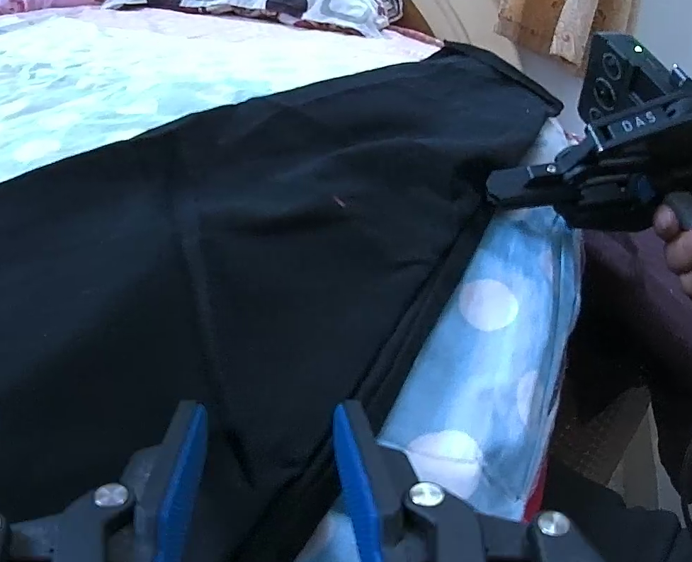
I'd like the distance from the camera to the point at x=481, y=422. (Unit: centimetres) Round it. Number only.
15
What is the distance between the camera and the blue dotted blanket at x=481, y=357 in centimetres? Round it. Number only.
18
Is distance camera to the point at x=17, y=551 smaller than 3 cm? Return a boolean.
false
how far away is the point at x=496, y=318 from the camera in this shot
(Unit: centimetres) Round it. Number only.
20
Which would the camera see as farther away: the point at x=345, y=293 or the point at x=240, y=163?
point at x=240, y=163
